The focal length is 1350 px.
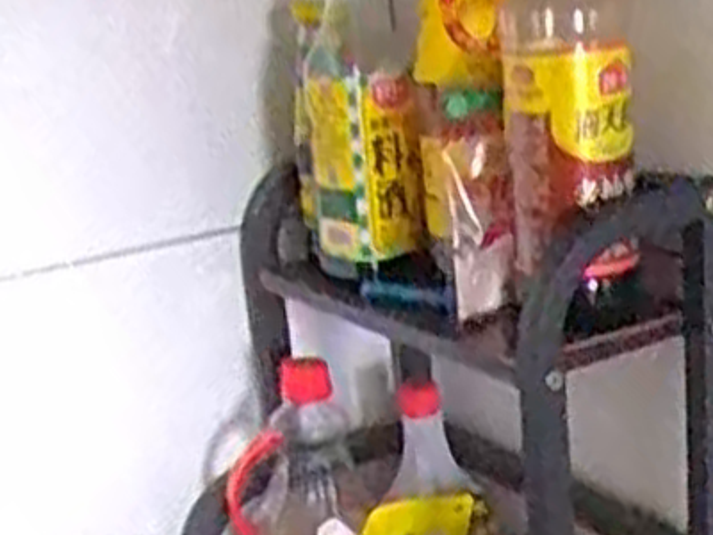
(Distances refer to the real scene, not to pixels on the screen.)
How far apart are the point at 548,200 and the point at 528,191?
21 millimetres

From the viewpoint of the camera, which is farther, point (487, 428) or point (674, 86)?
point (487, 428)

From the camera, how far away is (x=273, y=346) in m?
0.98

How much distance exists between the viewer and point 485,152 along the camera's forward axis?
782 mm

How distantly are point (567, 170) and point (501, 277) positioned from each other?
9.6 cm

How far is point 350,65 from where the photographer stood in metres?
0.87

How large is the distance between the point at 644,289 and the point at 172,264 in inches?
18.27

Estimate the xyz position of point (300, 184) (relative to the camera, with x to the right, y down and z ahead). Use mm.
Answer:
(-38, -57, 932)

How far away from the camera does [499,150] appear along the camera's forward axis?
2.577 feet

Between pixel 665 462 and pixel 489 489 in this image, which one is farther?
pixel 489 489

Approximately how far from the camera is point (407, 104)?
0.87 m

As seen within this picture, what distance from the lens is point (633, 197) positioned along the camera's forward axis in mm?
742

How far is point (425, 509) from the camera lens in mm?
868

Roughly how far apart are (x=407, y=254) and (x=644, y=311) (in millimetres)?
186

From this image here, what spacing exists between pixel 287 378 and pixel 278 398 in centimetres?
1.9

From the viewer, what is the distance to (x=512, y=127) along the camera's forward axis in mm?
745

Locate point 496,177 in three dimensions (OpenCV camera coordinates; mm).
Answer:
(82, -53, 788)

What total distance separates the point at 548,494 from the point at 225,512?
321 mm

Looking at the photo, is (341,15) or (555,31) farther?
(341,15)

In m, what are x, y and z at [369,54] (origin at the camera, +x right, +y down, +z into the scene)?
(0.009, -0.139, 0.885)

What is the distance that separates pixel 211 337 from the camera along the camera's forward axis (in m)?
1.25
